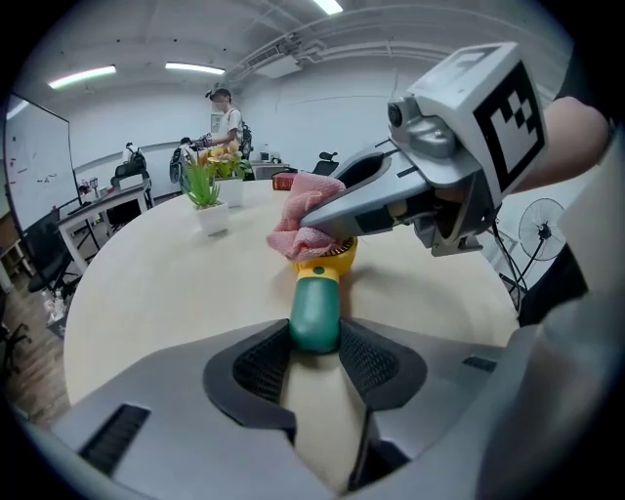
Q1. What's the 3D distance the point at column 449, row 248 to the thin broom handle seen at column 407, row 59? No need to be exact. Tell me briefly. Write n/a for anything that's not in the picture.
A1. n/a

